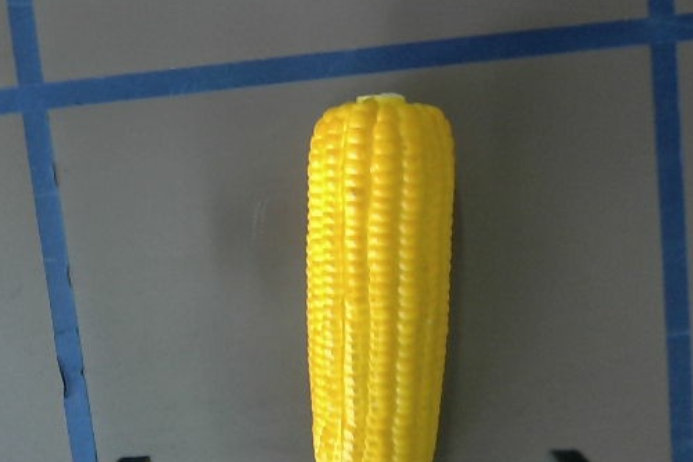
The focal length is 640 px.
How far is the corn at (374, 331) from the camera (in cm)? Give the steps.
Real span ~ 4.7 cm
Opposite edges: (308, 330), (445, 333)
Span in pixels = sqrt((445 - 308)**2 + (333 - 330)**2) = 137 px
Distance from the camera = focal length * real span / span in pixels = 640 * 4.7 / 137 = 22.0 cm
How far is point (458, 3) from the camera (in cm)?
23.7
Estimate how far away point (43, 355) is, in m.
0.26
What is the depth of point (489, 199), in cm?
24.5
